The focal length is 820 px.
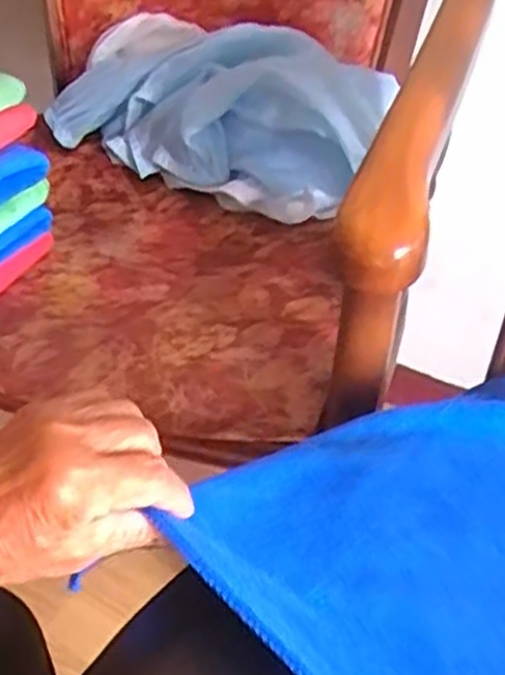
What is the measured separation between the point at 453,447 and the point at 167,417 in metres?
0.237

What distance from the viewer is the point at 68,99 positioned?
0.948 m

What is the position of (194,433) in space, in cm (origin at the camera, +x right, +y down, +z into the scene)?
(-4.7, 7.7, 65.7)

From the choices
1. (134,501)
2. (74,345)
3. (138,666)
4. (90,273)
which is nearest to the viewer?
(134,501)

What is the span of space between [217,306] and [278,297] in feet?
0.182

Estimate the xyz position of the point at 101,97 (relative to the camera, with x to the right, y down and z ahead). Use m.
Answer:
(-0.172, -0.272, 0.937)

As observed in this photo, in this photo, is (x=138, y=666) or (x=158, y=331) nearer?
(x=138, y=666)

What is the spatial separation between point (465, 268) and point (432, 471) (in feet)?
2.216

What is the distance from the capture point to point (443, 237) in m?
1.113

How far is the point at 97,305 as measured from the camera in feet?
2.466

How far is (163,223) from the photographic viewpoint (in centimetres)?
90.0

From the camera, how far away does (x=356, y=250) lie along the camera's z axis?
1.640 feet

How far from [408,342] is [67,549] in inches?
34.06

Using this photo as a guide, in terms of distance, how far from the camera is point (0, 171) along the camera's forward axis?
72.2 centimetres

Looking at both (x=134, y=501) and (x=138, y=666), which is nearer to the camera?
(x=134, y=501)

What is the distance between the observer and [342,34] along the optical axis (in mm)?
882

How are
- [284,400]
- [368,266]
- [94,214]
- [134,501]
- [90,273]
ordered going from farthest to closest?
1. [94,214]
2. [90,273]
3. [284,400]
4. [368,266]
5. [134,501]

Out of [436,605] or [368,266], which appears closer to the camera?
[436,605]

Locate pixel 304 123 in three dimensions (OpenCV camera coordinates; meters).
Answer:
(0.048, -0.200, 0.776)

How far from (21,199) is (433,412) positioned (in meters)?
0.437

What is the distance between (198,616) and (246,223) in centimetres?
52.8

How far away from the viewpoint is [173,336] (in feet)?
2.331

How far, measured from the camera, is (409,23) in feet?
2.785
